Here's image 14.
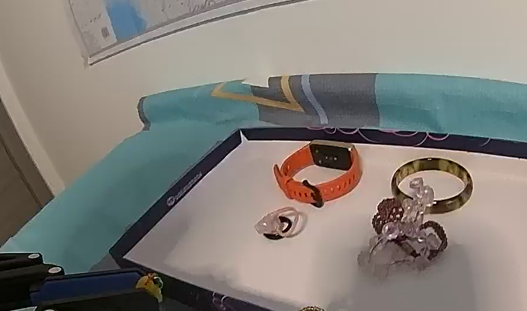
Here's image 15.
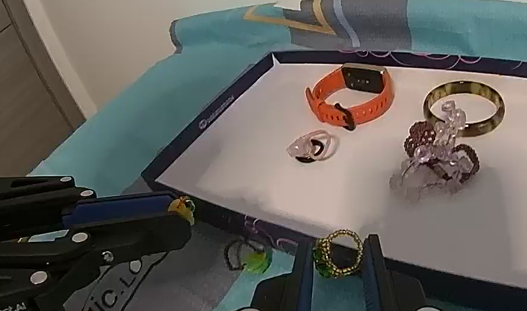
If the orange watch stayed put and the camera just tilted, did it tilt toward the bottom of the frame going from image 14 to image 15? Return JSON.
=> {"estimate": "yes"}
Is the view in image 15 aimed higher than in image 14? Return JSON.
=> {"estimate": "no"}
